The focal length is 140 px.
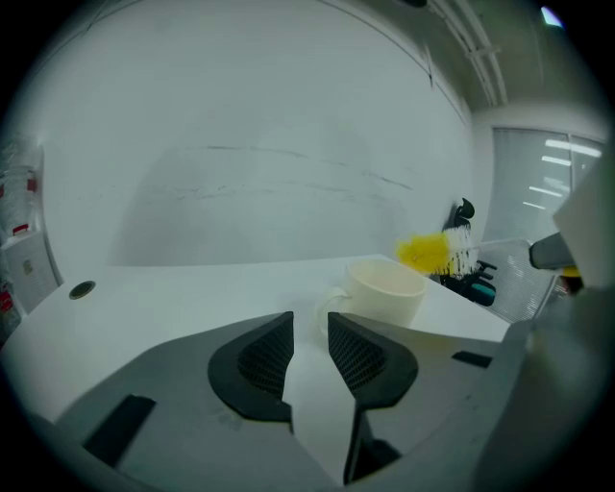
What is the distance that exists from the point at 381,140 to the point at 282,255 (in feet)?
2.340

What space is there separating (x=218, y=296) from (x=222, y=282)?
0.042 meters

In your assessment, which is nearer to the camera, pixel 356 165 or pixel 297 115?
pixel 297 115

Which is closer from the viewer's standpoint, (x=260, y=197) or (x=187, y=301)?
(x=187, y=301)

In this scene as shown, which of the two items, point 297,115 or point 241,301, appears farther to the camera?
point 297,115

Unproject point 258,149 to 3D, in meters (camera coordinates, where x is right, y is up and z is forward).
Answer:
(-0.176, 0.315, 0.420)

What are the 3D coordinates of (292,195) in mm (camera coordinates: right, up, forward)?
(-66, 176, 516)

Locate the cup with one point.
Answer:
(384, 291)

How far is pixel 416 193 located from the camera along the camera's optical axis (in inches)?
30.61

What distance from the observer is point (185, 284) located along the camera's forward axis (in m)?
0.208

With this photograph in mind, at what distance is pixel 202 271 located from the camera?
10.10 inches

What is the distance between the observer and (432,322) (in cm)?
19.5

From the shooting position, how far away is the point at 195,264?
17.85 inches

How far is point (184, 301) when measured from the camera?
17.4 cm

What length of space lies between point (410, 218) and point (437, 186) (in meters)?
0.432

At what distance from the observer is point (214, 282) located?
235 mm

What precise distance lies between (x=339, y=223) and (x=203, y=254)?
56.1cm

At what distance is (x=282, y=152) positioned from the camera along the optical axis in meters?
0.452
